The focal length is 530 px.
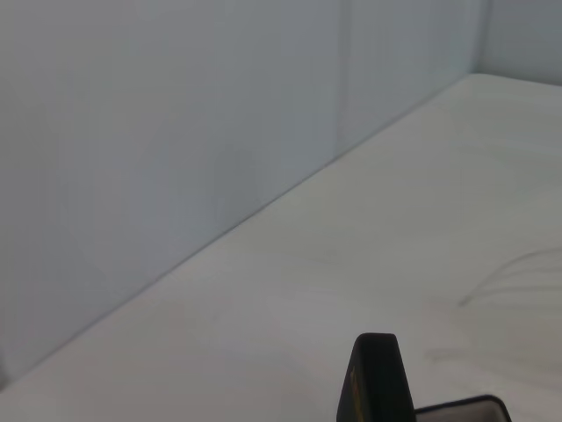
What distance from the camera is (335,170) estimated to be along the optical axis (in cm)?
59.2

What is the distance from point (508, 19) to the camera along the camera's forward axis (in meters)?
0.762

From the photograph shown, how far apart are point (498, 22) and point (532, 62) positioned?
0.248 ft

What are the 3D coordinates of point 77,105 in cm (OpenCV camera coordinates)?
(-12.2, -6.7, 33.3)

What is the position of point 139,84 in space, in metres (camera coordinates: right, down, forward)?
(-0.092, -0.087, 0.363)

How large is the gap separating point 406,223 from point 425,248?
4.0 centimetres

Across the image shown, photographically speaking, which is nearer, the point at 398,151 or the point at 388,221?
the point at 388,221

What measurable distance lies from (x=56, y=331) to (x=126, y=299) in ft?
0.191

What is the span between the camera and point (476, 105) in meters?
0.731

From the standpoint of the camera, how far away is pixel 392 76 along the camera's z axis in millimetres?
659

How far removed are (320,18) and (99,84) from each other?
0.812 ft

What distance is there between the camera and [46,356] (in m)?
0.378

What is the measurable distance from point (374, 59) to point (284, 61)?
171 mm

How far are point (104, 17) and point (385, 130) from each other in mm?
427

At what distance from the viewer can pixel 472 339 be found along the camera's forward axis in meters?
0.372

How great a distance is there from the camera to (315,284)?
16.97 inches

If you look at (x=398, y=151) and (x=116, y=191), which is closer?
(x=116, y=191)

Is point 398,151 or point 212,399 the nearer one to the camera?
point 212,399

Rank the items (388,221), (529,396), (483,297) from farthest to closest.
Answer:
(388,221)
(483,297)
(529,396)

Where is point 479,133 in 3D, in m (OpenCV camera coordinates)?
(0.249, -0.098, 0.657)

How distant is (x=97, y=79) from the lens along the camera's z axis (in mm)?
337

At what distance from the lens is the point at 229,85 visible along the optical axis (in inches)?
17.10

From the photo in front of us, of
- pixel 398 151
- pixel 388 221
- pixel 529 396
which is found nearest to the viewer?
pixel 529 396
